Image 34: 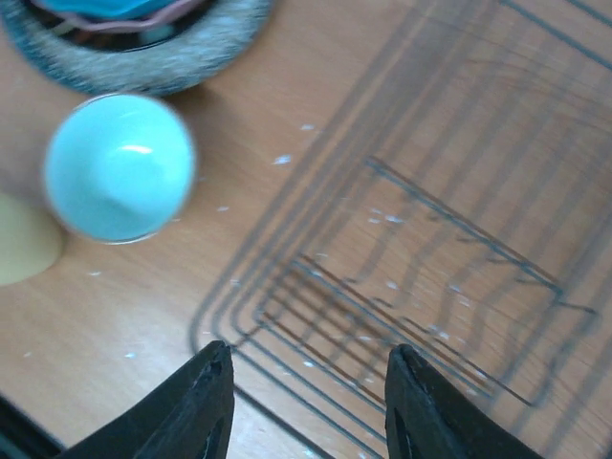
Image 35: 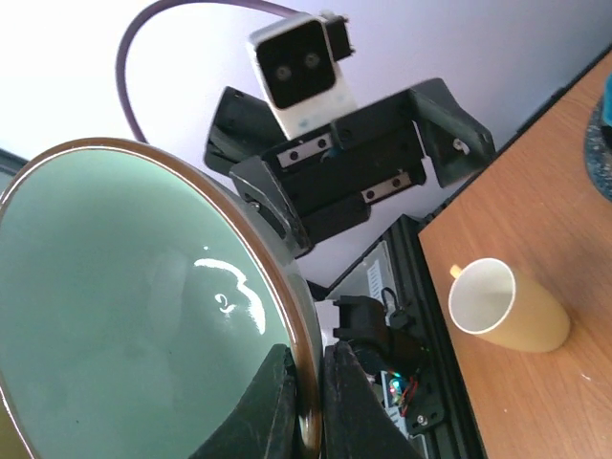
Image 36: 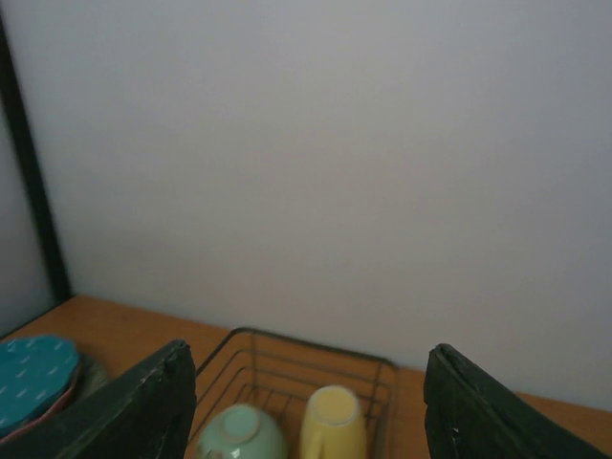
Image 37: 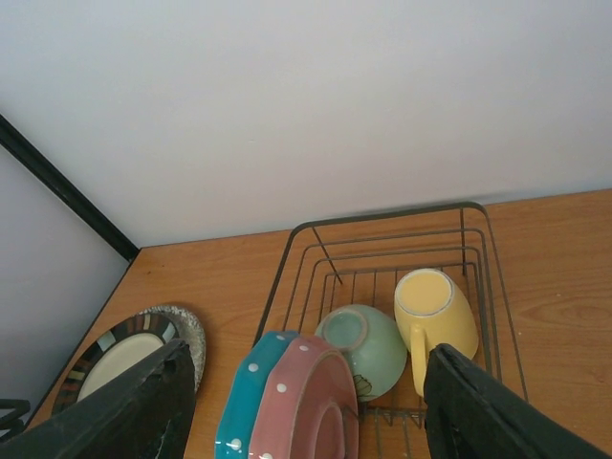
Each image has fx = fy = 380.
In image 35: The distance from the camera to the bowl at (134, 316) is 0.141 m.
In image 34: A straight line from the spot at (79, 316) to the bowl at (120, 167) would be 0.141 m long.
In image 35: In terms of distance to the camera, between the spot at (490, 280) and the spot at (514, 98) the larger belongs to the spot at (514, 98).
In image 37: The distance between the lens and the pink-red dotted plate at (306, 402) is 0.289 m.
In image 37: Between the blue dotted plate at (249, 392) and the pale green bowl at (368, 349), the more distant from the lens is the pale green bowl.
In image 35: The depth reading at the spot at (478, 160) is 0.184 m.
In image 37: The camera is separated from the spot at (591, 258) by 0.451 m.
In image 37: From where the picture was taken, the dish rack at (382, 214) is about 0.632 m away.
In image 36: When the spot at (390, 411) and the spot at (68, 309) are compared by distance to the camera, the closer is the spot at (390, 411).
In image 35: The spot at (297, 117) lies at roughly 0.242 m from the camera.
